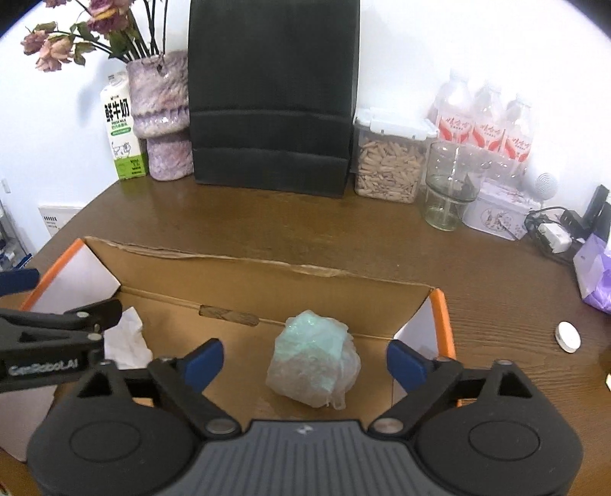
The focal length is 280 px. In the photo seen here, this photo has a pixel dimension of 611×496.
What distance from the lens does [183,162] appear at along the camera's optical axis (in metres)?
0.446

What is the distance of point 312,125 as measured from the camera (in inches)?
13.59

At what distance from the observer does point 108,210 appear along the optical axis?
1.294 feet

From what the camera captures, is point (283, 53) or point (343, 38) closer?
point (343, 38)

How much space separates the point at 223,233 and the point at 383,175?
0.236 meters

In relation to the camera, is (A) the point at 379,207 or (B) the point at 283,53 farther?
(A) the point at 379,207

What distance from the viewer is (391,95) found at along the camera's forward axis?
0.379 m

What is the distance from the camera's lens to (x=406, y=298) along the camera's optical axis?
19.4cm

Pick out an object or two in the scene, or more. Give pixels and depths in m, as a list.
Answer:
- worktop [344, 233]: 0.349 m
- cardboard box [244, 263]: 0.202 m

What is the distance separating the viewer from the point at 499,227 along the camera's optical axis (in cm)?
35.1

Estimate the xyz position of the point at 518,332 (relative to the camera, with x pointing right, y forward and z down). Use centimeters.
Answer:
(22.5, 23.6, 6.0)

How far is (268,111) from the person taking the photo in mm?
345

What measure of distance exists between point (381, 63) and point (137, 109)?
402 mm

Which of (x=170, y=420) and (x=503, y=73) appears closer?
(x=170, y=420)

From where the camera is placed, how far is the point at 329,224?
1.185 feet

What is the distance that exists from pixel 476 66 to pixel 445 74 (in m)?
0.059

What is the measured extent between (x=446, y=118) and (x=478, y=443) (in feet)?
1.433

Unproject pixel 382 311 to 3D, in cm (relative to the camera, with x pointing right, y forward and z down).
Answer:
(5.7, 20.8, 2.7)
